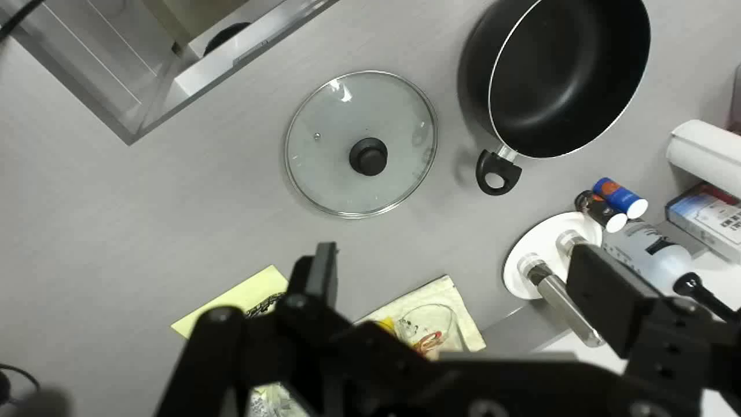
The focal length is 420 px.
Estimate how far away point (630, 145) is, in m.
0.800
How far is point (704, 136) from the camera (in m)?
0.757
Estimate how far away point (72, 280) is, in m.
0.665
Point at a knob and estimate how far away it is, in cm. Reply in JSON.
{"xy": [369, 152], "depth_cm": 65.0}
